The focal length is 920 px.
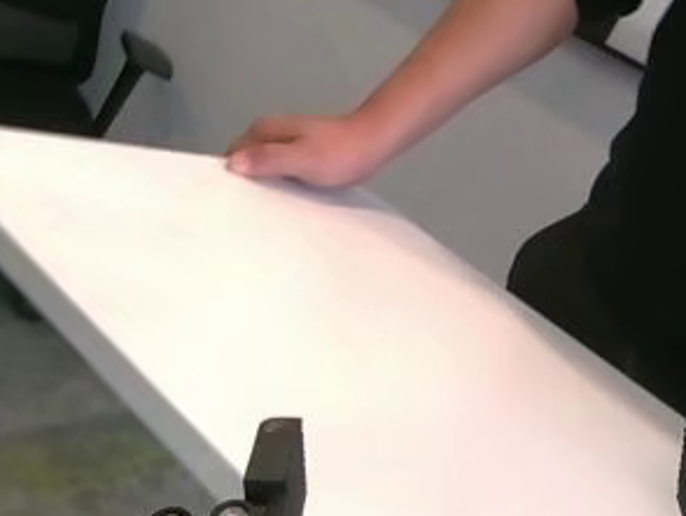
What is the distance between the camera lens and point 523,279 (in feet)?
2.75

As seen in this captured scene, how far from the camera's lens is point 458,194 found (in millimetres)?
1501

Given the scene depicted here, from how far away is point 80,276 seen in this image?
1.383 ft

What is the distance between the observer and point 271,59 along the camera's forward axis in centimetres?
173.4

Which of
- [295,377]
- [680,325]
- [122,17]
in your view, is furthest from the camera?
[122,17]

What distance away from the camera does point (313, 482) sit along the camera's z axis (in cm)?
35.9

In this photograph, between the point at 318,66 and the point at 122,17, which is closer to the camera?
the point at 318,66

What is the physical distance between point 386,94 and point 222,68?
1.16 metres

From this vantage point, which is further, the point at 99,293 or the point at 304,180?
the point at 304,180

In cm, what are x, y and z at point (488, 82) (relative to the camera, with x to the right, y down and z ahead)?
(11.6, -13.9, 71.8)

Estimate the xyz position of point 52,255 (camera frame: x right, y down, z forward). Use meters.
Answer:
(-0.129, -0.002, 0.427)

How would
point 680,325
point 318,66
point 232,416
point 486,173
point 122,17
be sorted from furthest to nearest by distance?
point 122,17
point 318,66
point 486,173
point 680,325
point 232,416

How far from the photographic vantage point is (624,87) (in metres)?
1.33

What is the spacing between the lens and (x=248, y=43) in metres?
1.77

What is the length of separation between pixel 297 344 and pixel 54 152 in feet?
0.63

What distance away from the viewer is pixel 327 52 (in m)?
1.66

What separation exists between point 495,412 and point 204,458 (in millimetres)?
197

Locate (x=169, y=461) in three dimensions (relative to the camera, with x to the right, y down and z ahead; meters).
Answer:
(-0.307, 0.360, 1.710)

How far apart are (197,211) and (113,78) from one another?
1.51 metres

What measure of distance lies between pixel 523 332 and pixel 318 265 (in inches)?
6.33

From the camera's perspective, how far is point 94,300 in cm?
40.8

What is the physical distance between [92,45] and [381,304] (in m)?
1.55

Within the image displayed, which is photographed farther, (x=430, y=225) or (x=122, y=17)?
(x=122, y=17)
